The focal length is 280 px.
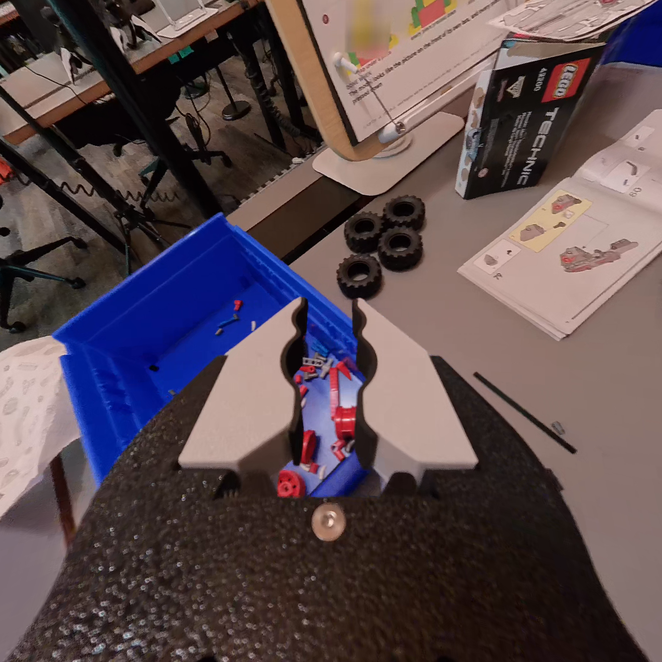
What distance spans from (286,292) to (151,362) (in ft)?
0.681

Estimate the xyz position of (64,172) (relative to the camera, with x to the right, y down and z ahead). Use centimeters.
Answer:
(-230.8, -137.5, 241.0)

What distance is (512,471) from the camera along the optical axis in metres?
0.062

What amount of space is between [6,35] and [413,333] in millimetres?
4224

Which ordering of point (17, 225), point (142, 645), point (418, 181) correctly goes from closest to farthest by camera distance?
point (142, 645) < point (418, 181) < point (17, 225)

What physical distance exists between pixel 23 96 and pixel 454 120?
1.624 meters

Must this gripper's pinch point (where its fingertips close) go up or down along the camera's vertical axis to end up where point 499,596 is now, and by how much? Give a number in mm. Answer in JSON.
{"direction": "down", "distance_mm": 54}

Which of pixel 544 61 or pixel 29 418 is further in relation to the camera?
pixel 29 418

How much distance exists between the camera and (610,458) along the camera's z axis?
0.740 ft

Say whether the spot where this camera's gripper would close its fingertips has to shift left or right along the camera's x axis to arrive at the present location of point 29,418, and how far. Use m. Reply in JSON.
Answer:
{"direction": "left", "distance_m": 0.318}

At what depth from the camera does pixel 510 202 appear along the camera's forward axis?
36.6 cm

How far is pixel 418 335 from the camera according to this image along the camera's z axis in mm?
308

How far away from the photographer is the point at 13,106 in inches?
34.30

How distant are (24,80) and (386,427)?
6.692ft

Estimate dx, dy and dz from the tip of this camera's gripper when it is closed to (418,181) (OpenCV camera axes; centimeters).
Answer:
(13.3, -21.2, 26.9)

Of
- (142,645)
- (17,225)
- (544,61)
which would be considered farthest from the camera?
(17,225)

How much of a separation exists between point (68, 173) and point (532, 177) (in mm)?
3421

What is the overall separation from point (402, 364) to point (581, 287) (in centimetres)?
31.7

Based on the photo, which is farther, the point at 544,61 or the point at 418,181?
the point at 418,181

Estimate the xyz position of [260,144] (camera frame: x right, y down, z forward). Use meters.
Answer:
(-0.494, -1.307, 1.947)

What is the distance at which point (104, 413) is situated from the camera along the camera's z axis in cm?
24.8

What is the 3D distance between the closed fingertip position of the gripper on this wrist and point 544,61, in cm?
32.8

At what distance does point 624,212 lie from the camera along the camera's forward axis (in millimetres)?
308

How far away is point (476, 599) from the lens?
41mm

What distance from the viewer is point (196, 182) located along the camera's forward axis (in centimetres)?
61.6

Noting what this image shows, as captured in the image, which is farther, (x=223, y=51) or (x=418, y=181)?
(x=223, y=51)

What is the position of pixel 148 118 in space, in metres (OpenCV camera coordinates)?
(-0.328, -0.382, 0.499)
